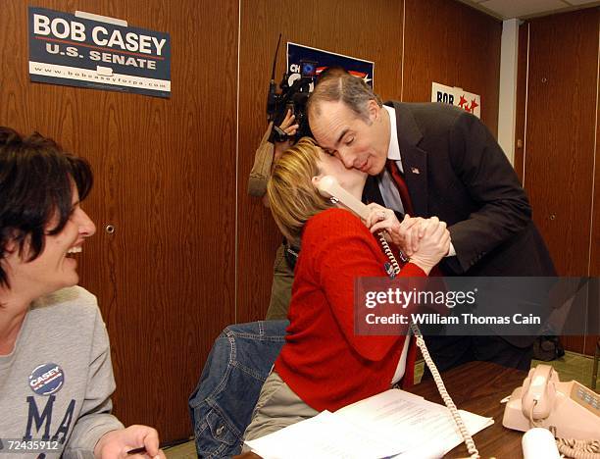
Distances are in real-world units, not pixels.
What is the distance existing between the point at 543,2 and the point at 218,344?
13.8 ft

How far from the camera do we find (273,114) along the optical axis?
2.83 metres

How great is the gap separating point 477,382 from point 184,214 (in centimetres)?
180

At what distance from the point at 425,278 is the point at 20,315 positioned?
0.87 m

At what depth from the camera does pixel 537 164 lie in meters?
4.67

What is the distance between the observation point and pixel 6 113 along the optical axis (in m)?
2.17

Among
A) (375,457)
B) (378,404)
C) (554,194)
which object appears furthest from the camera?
(554,194)

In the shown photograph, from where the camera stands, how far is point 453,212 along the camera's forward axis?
1755 mm

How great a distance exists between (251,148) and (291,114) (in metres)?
0.38

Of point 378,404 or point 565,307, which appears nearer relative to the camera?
point 378,404

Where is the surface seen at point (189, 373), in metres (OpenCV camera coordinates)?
(-0.58, 0.75, 2.83)

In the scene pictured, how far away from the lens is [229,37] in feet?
9.30

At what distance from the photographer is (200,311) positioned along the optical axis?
2.85 meters

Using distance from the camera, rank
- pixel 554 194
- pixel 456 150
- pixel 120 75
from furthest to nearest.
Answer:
pixel 554 194 → pixel 120 75 → pixel 456 150

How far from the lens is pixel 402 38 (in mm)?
3836

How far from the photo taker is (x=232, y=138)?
291cm

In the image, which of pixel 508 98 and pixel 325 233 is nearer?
pixel 325 233

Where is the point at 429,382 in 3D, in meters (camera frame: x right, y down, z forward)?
(0.31, 0.37, 1.30)

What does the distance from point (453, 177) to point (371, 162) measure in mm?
271

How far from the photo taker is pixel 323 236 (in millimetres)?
1254

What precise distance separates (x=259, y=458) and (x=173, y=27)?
222cm

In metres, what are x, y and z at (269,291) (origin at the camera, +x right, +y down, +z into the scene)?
(-0.18, 0.36, 3.17)

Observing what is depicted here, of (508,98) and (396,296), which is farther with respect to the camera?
(508,98)
